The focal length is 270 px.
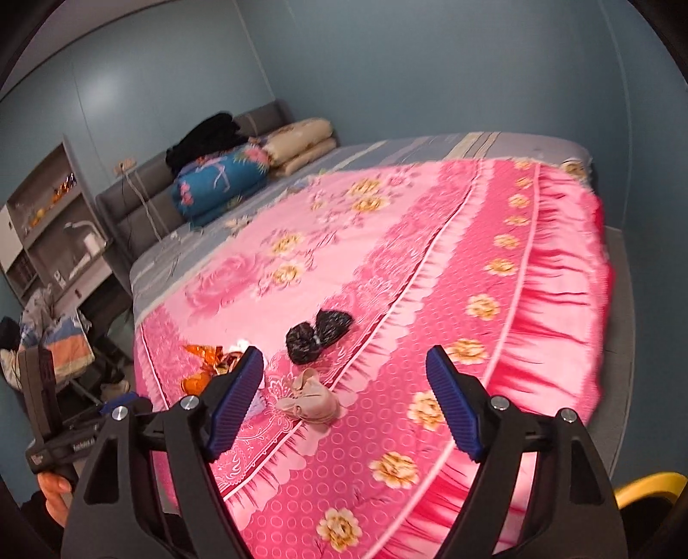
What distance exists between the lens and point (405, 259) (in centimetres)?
50.0

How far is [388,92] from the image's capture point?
4.603 feet

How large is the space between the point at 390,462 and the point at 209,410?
241 mm

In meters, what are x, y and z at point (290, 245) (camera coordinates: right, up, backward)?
(-0.159, 0.097, -0.740)

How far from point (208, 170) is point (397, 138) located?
1.245 metres

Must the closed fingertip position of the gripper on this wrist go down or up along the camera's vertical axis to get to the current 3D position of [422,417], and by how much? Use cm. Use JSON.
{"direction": "down", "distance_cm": 12.3}

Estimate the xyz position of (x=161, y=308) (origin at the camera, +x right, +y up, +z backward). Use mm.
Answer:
(-634, -99, -746)

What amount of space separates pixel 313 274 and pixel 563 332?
1.649ft

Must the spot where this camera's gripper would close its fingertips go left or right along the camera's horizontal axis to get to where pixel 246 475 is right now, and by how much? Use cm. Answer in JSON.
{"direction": "left", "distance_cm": 13.2}

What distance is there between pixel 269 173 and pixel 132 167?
3.745ft

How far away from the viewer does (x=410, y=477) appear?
0.703 feet

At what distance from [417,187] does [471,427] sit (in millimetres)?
766

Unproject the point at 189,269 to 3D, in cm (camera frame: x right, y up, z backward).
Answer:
(-64.2, 4.1, -94.9)

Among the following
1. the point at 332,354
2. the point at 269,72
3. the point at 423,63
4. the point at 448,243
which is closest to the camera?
the point at 332,354

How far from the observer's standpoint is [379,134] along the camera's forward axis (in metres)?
1.701

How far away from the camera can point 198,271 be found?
2.897 feet

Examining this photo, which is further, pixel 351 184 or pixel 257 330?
pixel 351 184

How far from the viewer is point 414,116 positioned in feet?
4.676

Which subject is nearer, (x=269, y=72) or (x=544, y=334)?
(x=544, y=334)

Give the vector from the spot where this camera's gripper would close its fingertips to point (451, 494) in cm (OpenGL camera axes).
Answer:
(10.3, -17.6, -5.2)

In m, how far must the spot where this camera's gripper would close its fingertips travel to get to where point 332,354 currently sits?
0.278

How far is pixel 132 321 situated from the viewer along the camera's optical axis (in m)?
1.274

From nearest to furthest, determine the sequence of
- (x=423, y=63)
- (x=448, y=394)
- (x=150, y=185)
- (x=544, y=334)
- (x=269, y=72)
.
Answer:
(x=448, y=394) → (x=544, y=334) → (x=423, y=63) → (x=150, y=185) → (x=269, y=72)

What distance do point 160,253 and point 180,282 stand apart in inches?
28.48

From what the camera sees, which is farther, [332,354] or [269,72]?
[269,72]

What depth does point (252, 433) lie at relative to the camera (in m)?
0.311

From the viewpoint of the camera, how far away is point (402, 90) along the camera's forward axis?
4.391 ft
